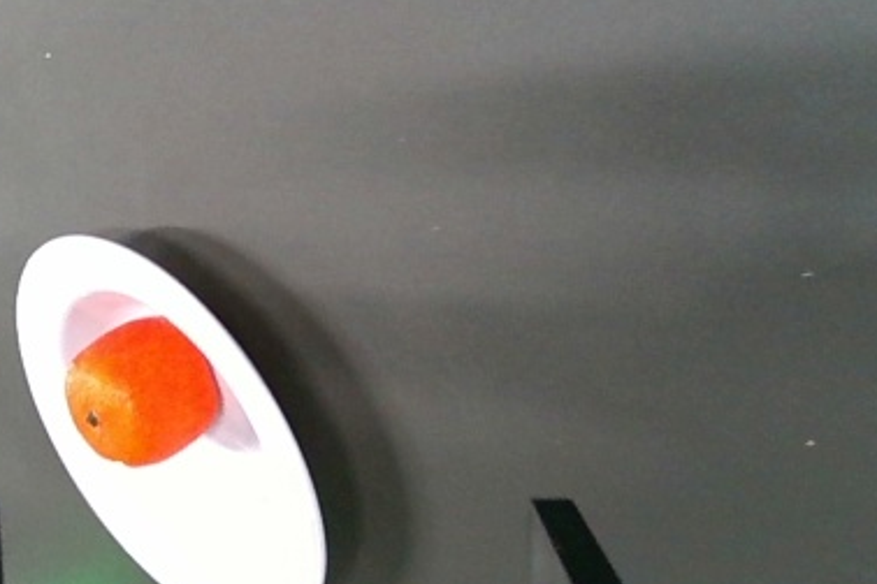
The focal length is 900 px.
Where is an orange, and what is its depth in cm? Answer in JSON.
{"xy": [142, 385], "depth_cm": 40.1}
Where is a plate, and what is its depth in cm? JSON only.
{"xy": [219, 522], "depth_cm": 46.3}
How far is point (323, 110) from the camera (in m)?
0.329
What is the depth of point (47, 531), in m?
0.693
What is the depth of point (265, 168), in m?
0.362
